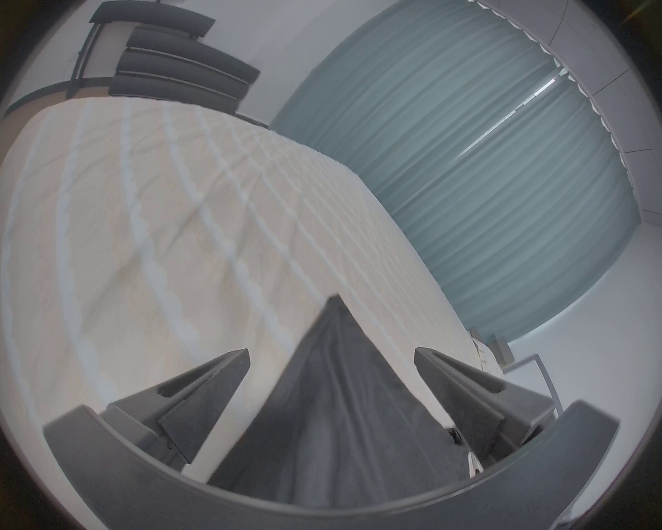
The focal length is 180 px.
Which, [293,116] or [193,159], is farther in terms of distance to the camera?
[293,116]

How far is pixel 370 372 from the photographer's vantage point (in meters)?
0.210

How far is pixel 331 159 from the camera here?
2.764ft

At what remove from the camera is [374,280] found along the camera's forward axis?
1.264 feet

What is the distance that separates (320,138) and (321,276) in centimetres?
170.1

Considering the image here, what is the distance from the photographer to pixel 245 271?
0.577 feet

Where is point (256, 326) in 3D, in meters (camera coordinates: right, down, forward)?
(-0.067, 0.057, 0.152)

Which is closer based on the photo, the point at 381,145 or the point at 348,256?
the point at 348,256

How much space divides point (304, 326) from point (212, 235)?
0.140 meters

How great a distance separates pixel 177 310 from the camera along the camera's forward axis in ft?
0.365

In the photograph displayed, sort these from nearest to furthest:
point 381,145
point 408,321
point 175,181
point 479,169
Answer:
point 175,181 < point 408,321 < point 479,169 < point 381,145

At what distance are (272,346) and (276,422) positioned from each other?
6.6 centimetres

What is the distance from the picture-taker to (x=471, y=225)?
3.669 ft

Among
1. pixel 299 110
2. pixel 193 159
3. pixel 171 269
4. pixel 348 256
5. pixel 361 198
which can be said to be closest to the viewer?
pixel 171 269

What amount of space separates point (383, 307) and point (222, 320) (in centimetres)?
29.1

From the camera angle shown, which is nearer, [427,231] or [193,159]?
[193,159]

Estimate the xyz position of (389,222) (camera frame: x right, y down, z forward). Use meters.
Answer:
(0.329, -0.226, 0.934)

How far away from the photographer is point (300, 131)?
153.3 cm

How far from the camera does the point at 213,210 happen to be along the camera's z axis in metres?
0.186

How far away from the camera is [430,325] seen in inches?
19.64

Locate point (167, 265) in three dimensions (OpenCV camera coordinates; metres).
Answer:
(-0.139, 0.001, 0.122)

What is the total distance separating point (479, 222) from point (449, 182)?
0.377 m

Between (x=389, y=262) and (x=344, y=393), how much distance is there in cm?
42.8
